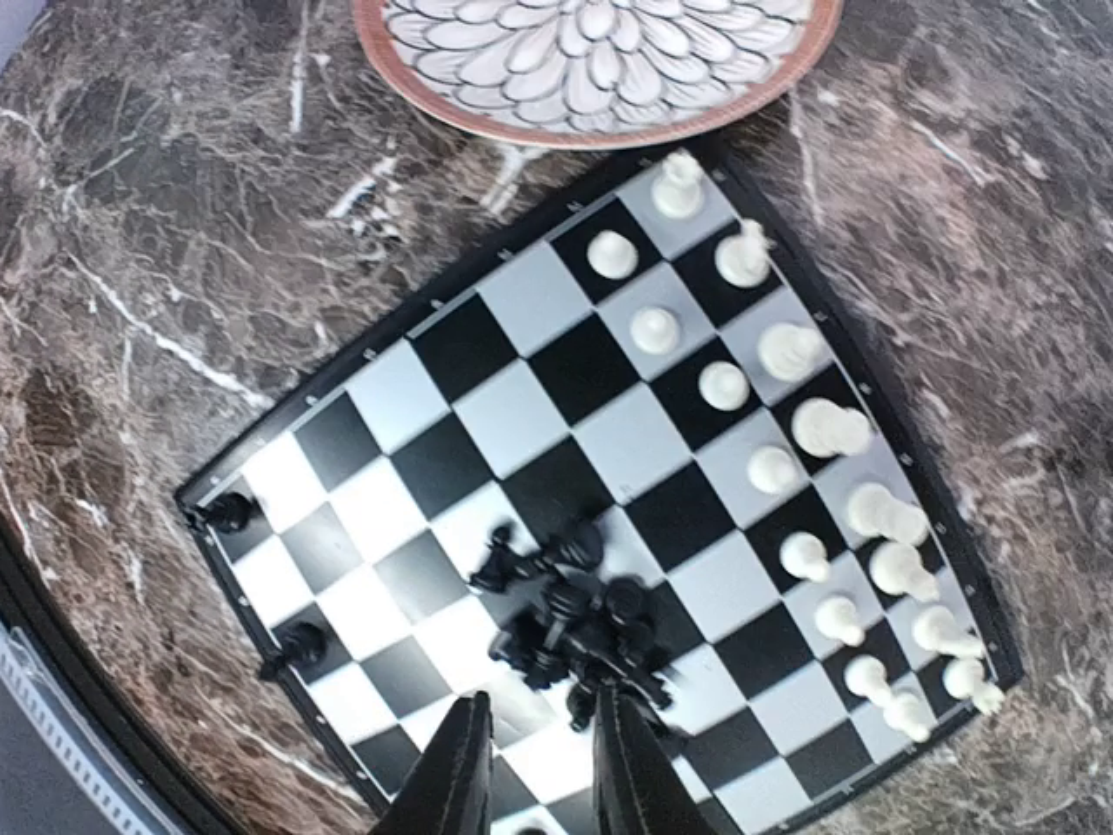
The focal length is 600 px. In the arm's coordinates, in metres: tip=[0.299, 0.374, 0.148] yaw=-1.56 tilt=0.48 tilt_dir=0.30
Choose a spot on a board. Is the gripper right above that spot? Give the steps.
Board: at (499, 400)
Going straight down, the gripper lands at: (589, 573)
Error right in the image ≈ -0.033 m
Error up in the image ≈ 0.059 m
Image right, in the arm's axes = (cos(yaw), sin(yaw)) = (cos(-1.56), sin(-1.56)) = (0.011, -1.000)
Image up, in the arm's axes = (-sin(yaw), cos(yaw)) = (1.000, 0.011)
Move = error right × image right + error up × image up = -0.033 × (0.011, -1.000) + 0.059 × (1.000, 0.011) = (0.059, 0.034) m
New position = tip + move = (0.299, 0.374) + (0.059, 0.034) = (0.358, 0.408) m
Length of the move = √(0.059² + 0.034²) = 0.068 m
Lined up (within 0.02 m)? 0.068 ≥ 0.02, so no
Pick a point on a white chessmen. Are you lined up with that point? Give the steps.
White chessmen: at (875, 512)
Going straight down, the gripper lands at: (589, 573)
Error right in the image ≈ 0.102 m
Error up in the image ≈ 0.019 m
Image right, in the arm's axes = (cos(yaw), sin(yaw)) = (cos(-1.56), sin(-1.56)) = (0.011, -1.000)
Image up, in the arm's axes = (-sin(yaw), cos(yaw)) = (1.000, 0.011)
Move = error right × image right + error up × image up = 0.102 × (0.011, -1.000) + 0.019 × (1.000, 0.011) = (0.020, -0.102) m
New position = tip + move = (0.299, 0.374) + (0.020, -0.102) = (0.319, 0.272) m
Length of the move = √(0.020² + (-0.102)²) = 0.104 m
Lined up (within 0.02 m)? 0.104 ≥ 0.02, so no
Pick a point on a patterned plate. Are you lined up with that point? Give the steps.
Patterned plate: at (559, 73)
Going straight down, the gripper lands at: (589, 573)
Error right in the image ≈ -0.010 m
Error up in the image ≈ 0.195 m
Image right, in the arm's axes = (cos(yaw), sin(yaw)) = (cos(-1.56), sin(-1.56)) = (0.011, -1.000)
Image up, in the arm's axes = (-sin(yaw), cos(yaw)) = (1.000, 0.011)
Move = error right × image right + error up × image up = -0.010 × (0.011, -1.000) + 0.195 × (1.000, 0.011) = (0.195, 0.012) m
New position = tip + move = (0.299, 0.374) + (0.195, 0.012) = (0.494, 0.386) m
Length of the move = √(0.195² + 0.012²) = 0.195 m
Lined up (within 0.02 m)? 0.195 ≥ 0.02, so no
